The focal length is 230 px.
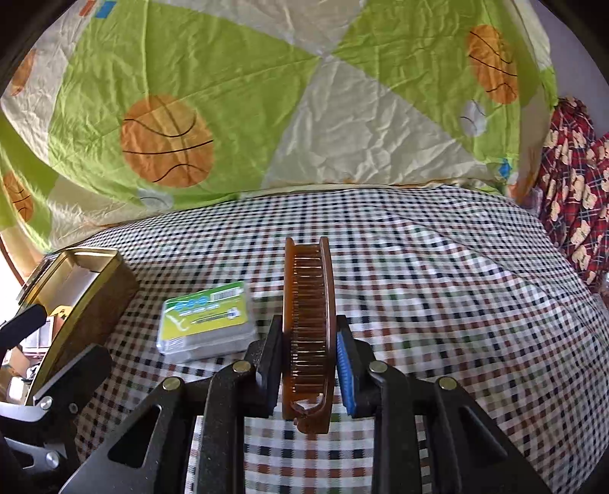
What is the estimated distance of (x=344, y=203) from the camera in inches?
12.39

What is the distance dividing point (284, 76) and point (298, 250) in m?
0.252

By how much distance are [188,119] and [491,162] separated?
0.491 metres

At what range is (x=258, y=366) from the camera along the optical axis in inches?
3.08

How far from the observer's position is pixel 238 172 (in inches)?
12.15

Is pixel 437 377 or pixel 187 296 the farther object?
pixel 187 296

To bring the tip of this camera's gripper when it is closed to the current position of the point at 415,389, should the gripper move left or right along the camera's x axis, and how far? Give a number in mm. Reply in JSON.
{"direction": "right", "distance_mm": 37}

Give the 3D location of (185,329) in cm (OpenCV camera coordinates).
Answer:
(-8.6, 4.8, 14.5)

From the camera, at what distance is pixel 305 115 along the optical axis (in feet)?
0.865

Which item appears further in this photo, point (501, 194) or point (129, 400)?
point (501, 194)

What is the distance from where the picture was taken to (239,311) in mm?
156

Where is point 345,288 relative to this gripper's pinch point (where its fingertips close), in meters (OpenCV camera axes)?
(0.031, -0.013, 0.068)

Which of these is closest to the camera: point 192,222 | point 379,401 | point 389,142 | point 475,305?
point 379,401

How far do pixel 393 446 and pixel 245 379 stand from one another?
5.2 centimetres

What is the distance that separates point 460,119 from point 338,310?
35.1 cm

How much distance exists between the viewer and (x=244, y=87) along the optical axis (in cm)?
22.8

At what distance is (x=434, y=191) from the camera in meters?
0.323

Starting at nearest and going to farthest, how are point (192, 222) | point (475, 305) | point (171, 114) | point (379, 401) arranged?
point (379, 401)
point (475, 305)
point (171, 114)
point (192, 222)

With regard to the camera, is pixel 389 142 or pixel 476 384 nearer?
pixel 476 384

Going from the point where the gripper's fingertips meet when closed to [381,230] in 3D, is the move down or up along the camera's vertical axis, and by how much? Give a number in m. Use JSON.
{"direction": "up", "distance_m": 0.072}

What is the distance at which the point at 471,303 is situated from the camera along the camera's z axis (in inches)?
6.58

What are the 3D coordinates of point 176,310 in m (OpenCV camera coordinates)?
(-0.101, 0.038, 0.159)

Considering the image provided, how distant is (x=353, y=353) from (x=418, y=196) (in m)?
0.304

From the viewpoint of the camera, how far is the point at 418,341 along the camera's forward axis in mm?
149

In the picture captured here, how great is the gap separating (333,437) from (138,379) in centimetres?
15.3

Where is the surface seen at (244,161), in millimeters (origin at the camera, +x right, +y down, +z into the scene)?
(-88, -140, 297)

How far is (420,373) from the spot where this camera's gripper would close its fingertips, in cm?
8.4
